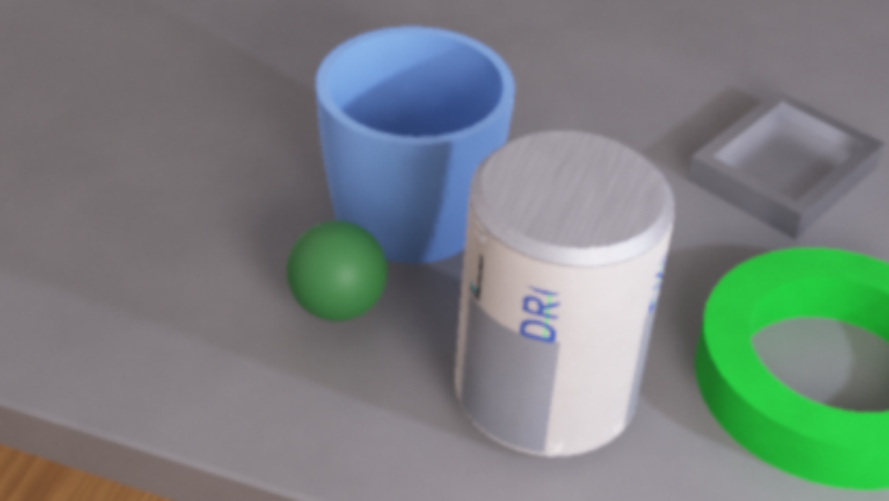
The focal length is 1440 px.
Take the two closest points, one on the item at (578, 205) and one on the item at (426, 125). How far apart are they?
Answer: 4 centimetres
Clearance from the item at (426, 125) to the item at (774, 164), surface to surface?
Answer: 10 centimetres
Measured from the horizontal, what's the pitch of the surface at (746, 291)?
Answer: 1 deg
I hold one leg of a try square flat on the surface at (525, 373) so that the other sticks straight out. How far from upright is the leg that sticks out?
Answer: 90 deg
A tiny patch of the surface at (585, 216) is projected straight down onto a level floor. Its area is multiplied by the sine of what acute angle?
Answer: 90 deg
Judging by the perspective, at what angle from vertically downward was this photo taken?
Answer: 48 deg
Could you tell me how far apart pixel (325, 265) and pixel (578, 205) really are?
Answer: 13 centimetres
